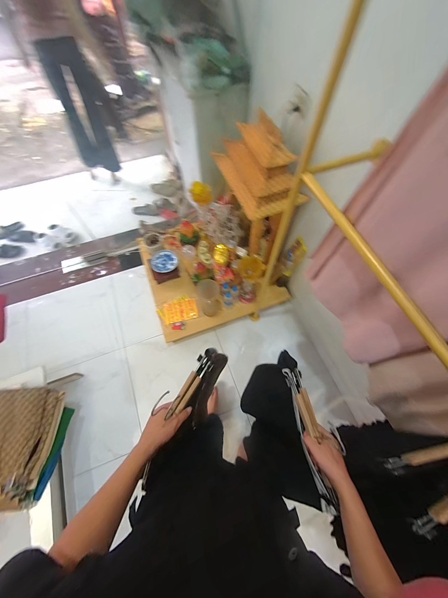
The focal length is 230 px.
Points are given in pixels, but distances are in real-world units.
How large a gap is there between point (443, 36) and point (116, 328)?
1.819m

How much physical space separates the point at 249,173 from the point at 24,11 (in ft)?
5.619

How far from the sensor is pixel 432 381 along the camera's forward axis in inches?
19.40

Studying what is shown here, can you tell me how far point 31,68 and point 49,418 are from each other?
218.0 cm

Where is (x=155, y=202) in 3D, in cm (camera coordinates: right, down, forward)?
(-64.2, -89.6, 214.1)

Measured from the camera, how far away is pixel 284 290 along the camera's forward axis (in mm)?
1535

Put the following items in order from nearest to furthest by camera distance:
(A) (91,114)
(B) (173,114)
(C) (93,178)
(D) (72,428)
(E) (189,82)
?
(E) (189,82), (D) (72,428), (B) (173,114), (A) (91,114), (C) (93,178)

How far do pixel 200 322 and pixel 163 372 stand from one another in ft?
1.267

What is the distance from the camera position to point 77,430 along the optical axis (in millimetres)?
1285

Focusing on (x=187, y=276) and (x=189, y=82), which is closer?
(x=189, y=82)

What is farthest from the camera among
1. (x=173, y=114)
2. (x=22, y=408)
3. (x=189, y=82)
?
(x=173, y=114)

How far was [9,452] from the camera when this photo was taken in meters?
0.949

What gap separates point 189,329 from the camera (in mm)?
1478

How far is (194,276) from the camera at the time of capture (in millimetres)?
1387

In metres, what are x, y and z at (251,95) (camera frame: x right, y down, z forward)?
(0.139, -1.040, 1.176)

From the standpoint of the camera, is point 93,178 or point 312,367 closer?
point 312,367

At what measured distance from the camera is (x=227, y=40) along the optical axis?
1.254 metres

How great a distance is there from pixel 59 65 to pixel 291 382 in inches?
92.33

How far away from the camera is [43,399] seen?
106.6cm

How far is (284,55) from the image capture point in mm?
1006

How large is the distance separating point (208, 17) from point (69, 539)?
2.059 metres

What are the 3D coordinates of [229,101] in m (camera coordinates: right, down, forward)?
(0.029, -1.045, 1.216)

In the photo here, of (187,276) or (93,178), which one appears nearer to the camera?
(187,276)
